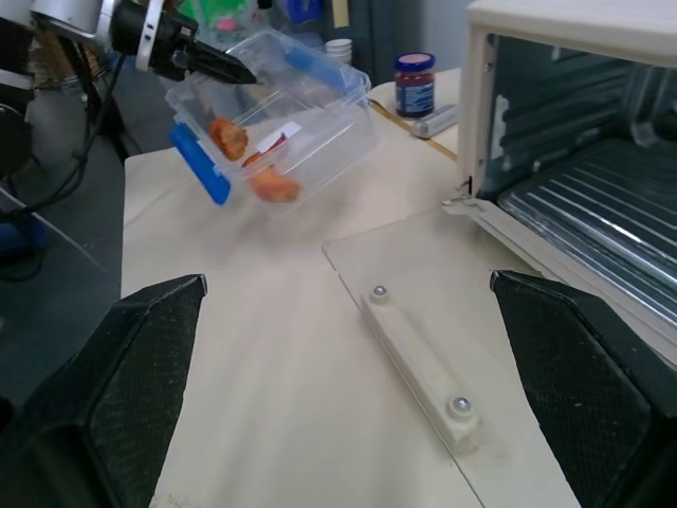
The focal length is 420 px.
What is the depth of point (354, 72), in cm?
38.1
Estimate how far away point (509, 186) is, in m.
0.38
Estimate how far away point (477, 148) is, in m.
0.35
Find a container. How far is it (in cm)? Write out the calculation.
Position in the image: (415, 76)
Opposite edges: (396, 85), (434, 85)
Apparent span = 434 − 396 = 38 px
Physical span ≈ 5.4 cm
Distance = focal length × physical span / apparent span = 420 × 5.4 / 38 = 59.7 cm
